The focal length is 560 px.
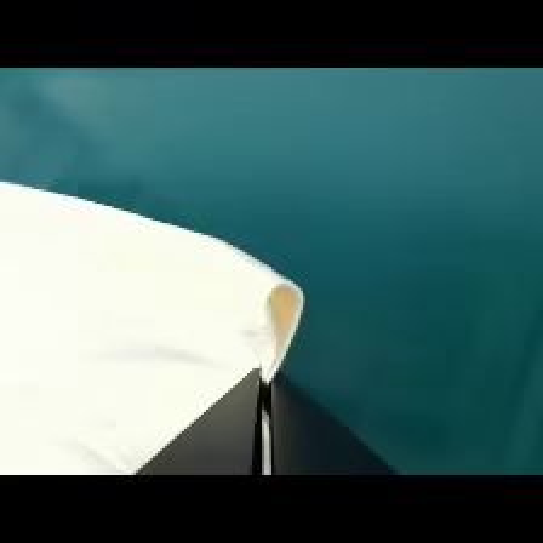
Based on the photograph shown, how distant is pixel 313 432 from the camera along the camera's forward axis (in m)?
0.123

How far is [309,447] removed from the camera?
116 mm

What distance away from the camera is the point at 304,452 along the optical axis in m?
0.113

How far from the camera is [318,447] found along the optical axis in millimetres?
116
